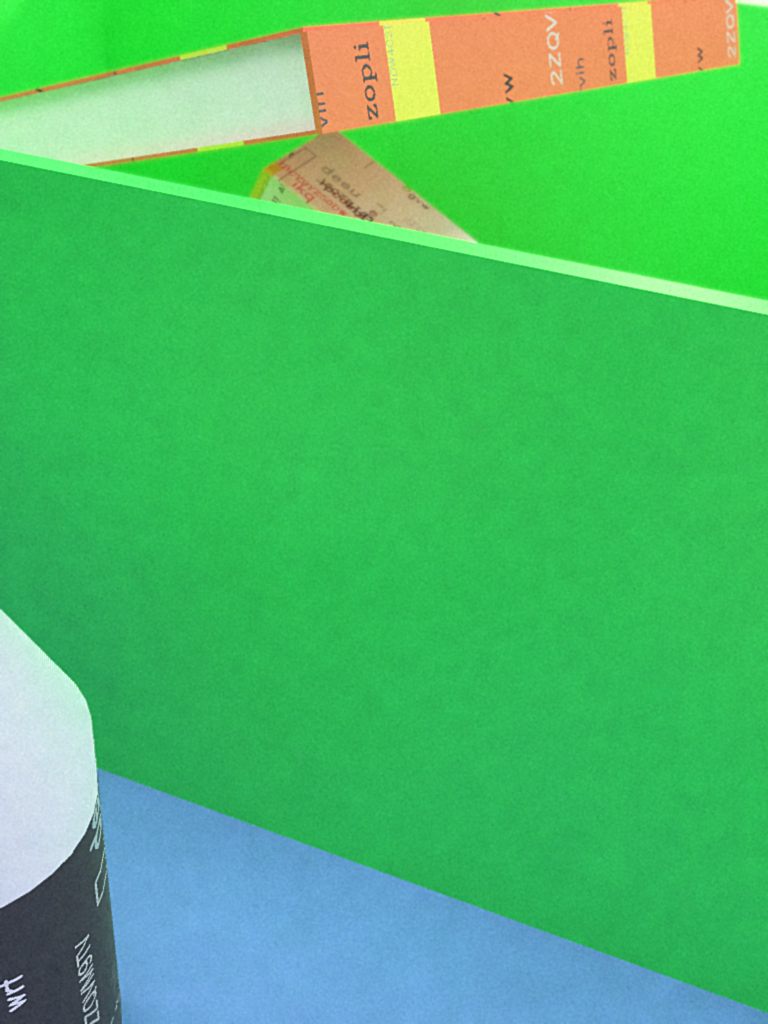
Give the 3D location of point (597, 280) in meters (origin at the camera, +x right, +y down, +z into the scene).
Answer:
(0.037, -0.040, 0.208)

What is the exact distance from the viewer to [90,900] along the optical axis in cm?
21.7

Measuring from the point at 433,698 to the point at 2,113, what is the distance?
0.668 feet

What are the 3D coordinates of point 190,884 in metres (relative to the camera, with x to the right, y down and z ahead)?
(-0.049, 0.095, 0.303)

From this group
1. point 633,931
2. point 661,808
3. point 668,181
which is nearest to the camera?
point 661,808

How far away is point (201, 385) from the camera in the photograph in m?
0.253

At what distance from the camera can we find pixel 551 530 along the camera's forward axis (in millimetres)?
237

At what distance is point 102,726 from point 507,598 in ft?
0.435

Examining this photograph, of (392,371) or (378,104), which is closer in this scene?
(392,371)

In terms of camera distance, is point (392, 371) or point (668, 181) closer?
point (392, 371)

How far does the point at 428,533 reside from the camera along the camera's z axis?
0.818 feet

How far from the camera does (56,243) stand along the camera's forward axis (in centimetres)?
24.8

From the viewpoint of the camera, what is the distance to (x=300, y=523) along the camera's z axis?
0.261 meters

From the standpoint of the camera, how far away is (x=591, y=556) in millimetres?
237

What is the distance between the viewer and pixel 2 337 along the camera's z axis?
0.877 feet

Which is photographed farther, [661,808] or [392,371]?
[661,808]

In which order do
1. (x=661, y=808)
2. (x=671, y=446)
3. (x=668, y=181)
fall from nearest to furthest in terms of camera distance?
(x=671, y=446)
(x=661, y=808)
(x=668, y=181)

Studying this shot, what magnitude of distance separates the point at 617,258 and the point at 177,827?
313 millimetres

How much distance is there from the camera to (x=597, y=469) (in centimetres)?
22.6

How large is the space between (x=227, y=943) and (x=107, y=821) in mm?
51

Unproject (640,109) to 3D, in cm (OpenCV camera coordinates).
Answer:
(10.2, -16.1, 47.6)

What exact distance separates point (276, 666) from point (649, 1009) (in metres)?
0.119

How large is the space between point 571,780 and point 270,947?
8.5 centimetres
